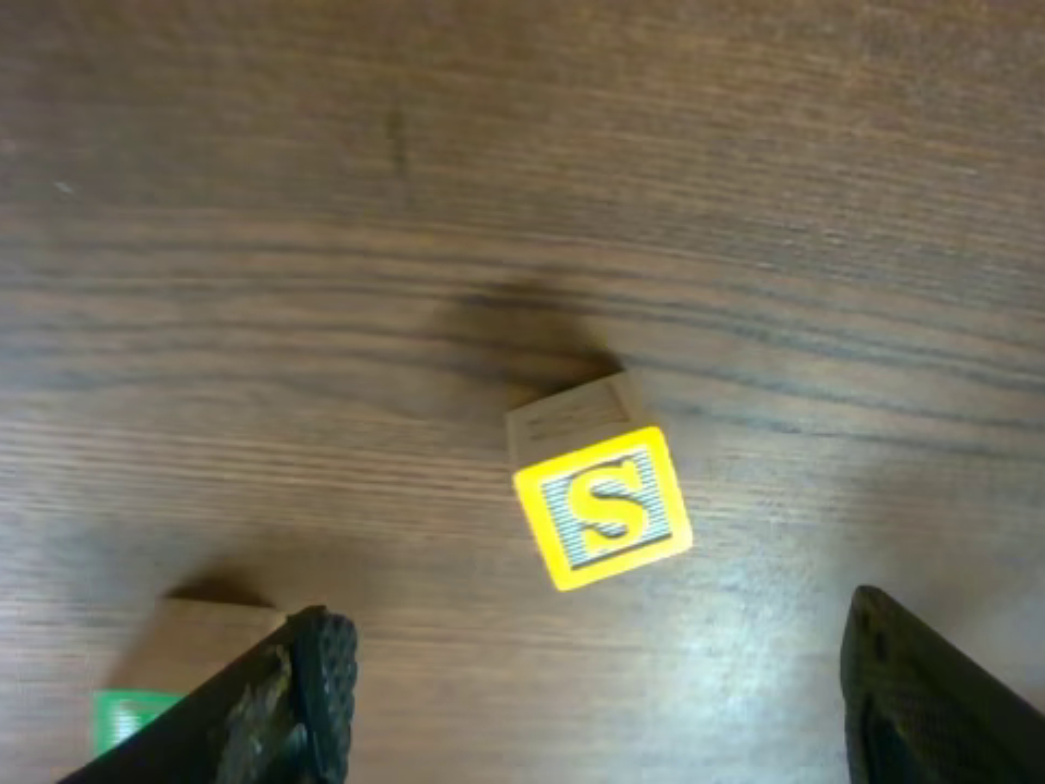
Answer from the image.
Operator: Estimate how far from the lens the block @ (588,447) is.
Robot: 5.4 inches
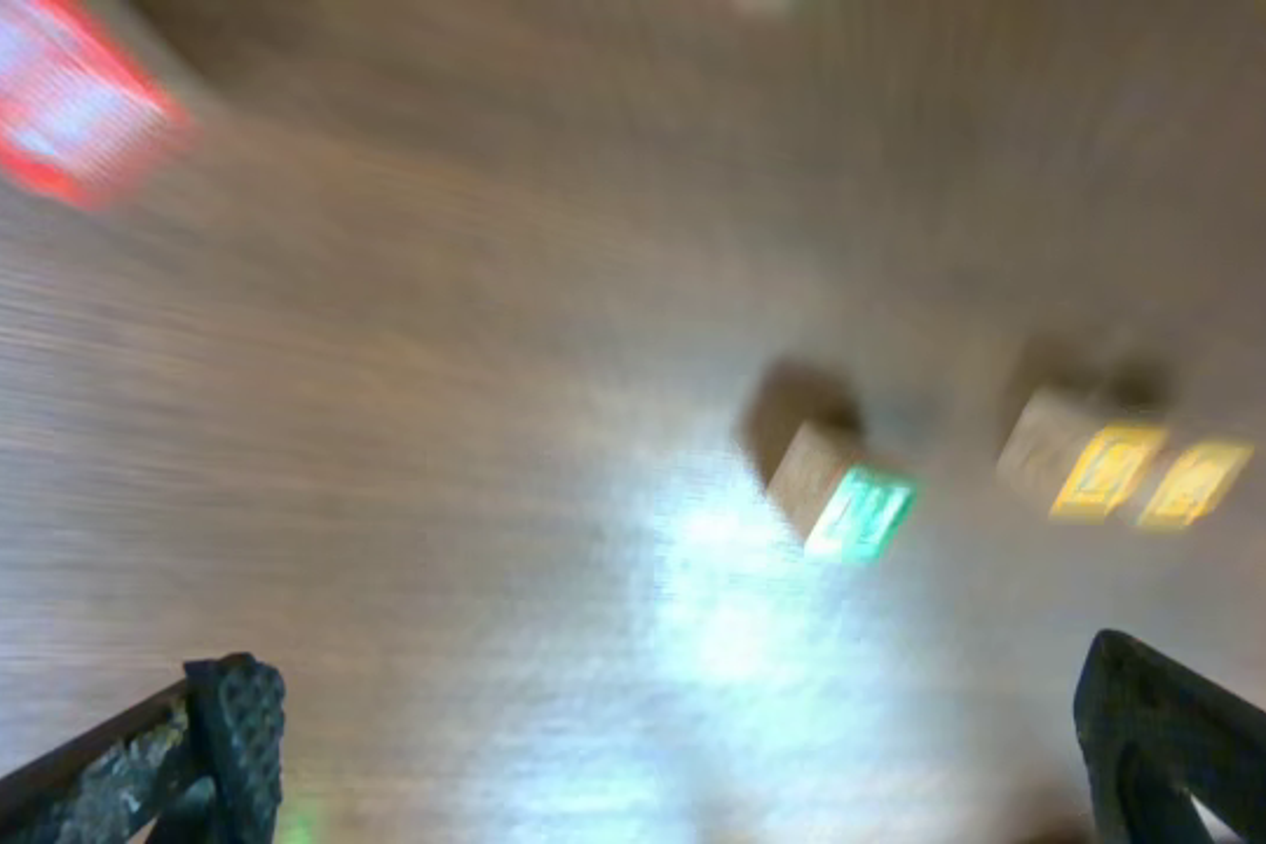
Operator: Estimate how far from the lens the block @ (838,491) is.
Robot: 10.0 inches
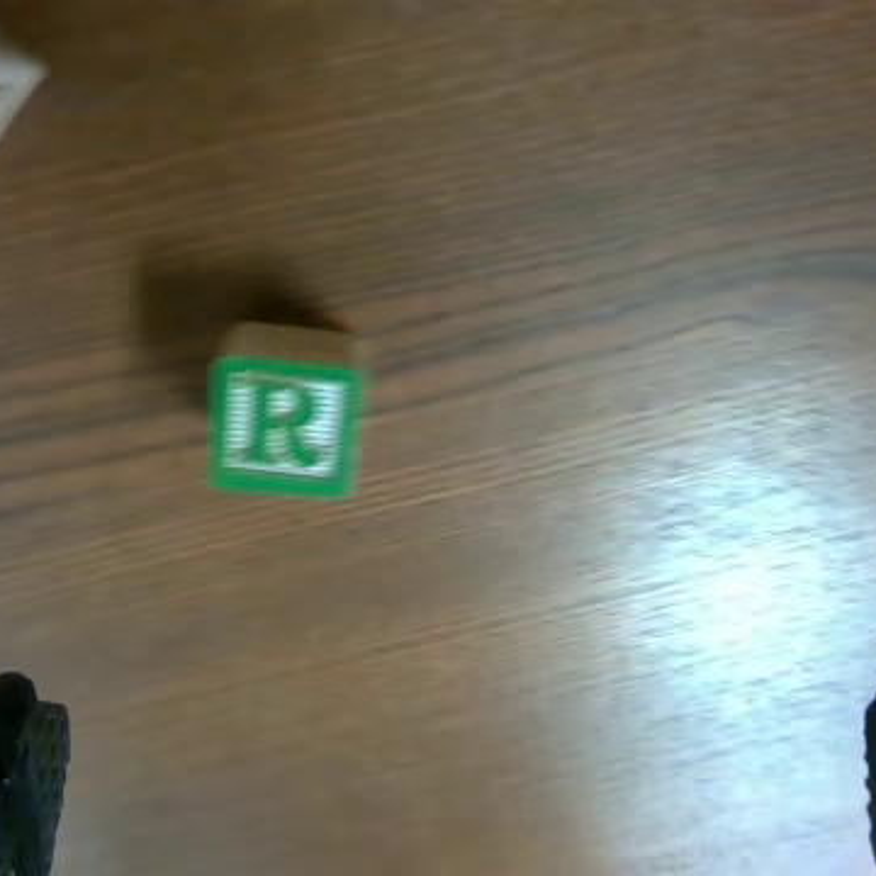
Operator: Estimate how far from the lens the block @ (285,405) is.
Robot: 6.5 inches
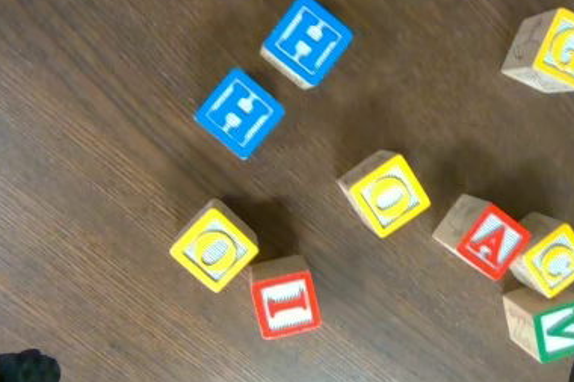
Operator: Estimate how far from the lens the block @ (216,246) is.
Robot: 9.0 inches
